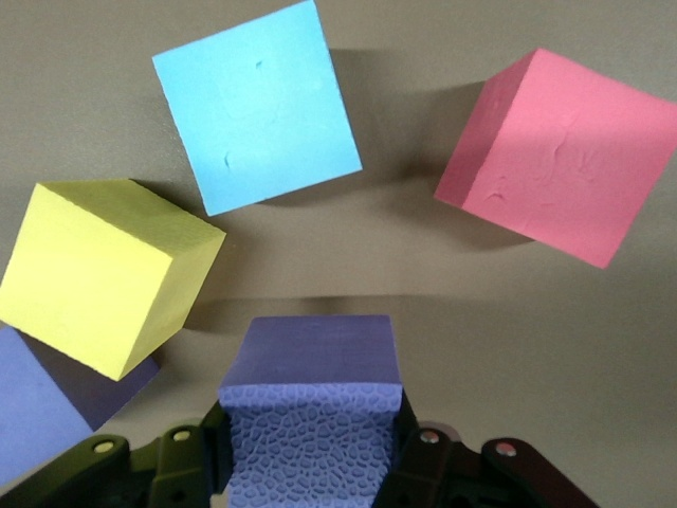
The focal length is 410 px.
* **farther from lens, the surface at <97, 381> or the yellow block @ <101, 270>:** surface at <97, 381>
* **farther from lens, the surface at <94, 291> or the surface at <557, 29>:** surface at <557, 29>
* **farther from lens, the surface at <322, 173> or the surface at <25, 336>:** surface at <25, 336>
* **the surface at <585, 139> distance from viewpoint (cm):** 14.2
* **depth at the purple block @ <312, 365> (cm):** 14.2
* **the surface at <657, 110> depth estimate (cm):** 13.9
